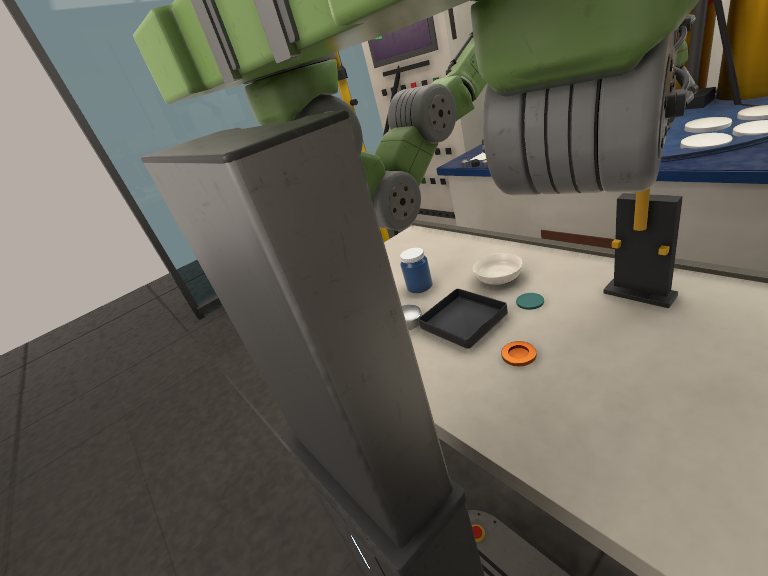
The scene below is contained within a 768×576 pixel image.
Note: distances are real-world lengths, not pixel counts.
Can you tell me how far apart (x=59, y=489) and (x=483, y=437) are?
7.969 ft

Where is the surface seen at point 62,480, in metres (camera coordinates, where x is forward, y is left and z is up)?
(2.110, 1.741, -1.042)

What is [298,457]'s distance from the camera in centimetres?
56.2

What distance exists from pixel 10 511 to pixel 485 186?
311.7cm

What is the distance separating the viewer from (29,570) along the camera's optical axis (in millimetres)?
1690

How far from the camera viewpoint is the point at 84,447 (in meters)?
2.298

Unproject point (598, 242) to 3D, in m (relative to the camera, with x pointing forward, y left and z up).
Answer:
(1.999, -1.100, 0.233)

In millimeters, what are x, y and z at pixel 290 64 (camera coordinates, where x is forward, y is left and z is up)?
(420, 101, 241)

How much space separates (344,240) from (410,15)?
15.9 centimetres

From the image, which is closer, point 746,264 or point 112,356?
point 746,264

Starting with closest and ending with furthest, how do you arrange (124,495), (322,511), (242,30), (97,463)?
(242,30)
(322,511)
(124,495)
(97,463)

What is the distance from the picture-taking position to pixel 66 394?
9.405ft

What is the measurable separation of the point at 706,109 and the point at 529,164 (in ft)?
8.199

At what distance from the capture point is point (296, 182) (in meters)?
0.243

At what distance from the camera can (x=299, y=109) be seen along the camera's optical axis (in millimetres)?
504

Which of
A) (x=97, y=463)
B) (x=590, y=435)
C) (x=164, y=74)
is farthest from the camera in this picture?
(x=97, y=463)

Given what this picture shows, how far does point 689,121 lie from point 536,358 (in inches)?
72.82

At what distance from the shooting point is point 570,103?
25.2 cm

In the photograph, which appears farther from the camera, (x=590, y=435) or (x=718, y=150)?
(x=718, y=150)

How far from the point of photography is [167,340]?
3176 mm

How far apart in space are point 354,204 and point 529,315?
0.885 meters

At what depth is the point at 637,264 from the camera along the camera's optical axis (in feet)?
3.152
